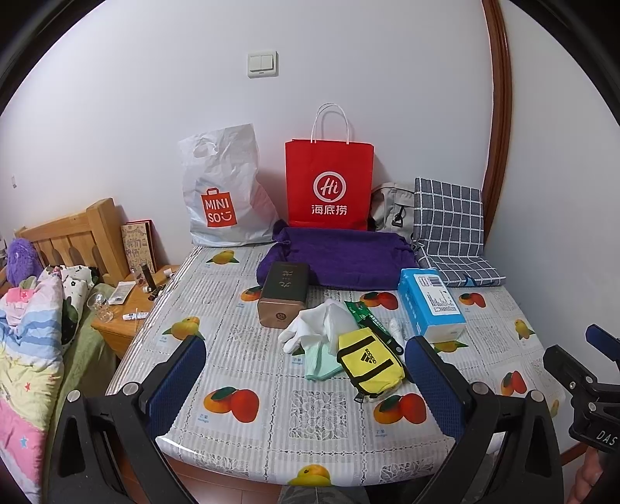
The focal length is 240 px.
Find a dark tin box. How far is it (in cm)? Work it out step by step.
Position in the image: (283, 291)
Edge pixels: (261, 291), (306, 298)
Span in pixels = √((306 - 261)² + (298 - 291)²) = 46 px
Actual span ≈ 7.8 cm
Depth = focal length · actual span / span in pixels = 240 · 7.8 / 46 = 40.7 cm
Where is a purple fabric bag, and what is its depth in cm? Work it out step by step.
Position in the image: (337, 255)
Edge pixels: (267, 252), (415, 260)
Span in pixels = √((415 - 267)² + (260 - 252)²) = 148 px
Actual span ≈ 35.9 cm
Depth = focal length · actual span / span in pixels = 240 · 35.9 / 148 = 58.2 cm
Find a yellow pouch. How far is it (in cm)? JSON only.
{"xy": [371, 361], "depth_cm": 31.0}
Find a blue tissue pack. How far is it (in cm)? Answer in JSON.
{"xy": [430, 304], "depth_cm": 38.0}
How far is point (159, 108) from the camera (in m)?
0.545
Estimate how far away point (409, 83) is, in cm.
50.7
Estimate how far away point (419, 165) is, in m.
0.660
